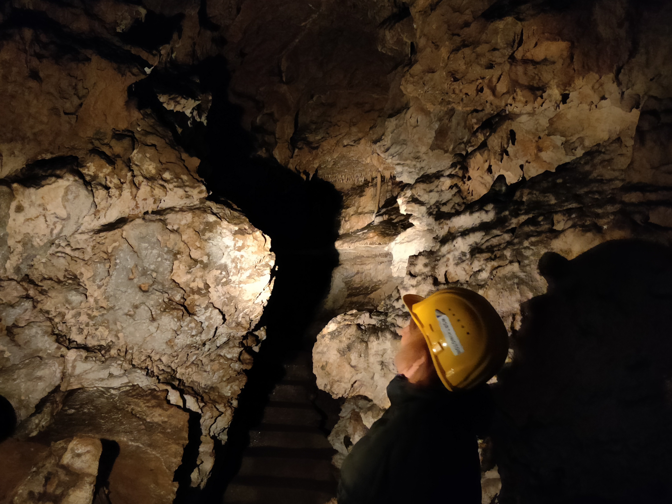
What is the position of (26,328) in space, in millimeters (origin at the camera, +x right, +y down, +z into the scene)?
(-1881, 462, 2221)

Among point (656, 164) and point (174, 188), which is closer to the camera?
point (656, 164)

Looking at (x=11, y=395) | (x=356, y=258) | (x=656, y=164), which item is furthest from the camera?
(x=356, y=258)

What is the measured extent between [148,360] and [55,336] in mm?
560

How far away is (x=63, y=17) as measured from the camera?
9.17 ft

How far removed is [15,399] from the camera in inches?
84.8

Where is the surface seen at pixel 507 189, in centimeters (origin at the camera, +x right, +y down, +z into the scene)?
(117, -43, 250)

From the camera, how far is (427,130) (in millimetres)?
3285

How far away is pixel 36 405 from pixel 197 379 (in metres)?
0.91

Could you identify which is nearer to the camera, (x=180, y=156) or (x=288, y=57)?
(x=180, y=156)

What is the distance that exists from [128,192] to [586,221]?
2.69 meters

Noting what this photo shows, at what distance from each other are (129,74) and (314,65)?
2083mm

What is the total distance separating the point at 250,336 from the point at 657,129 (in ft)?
9.08

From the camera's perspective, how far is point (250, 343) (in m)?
2.83

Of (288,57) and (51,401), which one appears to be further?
(288,57)

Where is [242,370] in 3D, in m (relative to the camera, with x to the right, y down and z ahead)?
(-0.69, 0.88, 2.72)

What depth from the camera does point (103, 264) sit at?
236cm

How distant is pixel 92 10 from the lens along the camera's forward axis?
3.04m

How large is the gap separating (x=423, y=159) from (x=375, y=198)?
0.72m

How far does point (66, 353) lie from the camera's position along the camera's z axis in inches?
90.6

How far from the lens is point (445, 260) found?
2434 millimetres

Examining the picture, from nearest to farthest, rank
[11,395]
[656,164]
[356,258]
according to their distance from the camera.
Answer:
[656,164] < [11,395] < [356,258]

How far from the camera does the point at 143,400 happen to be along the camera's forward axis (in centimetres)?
238
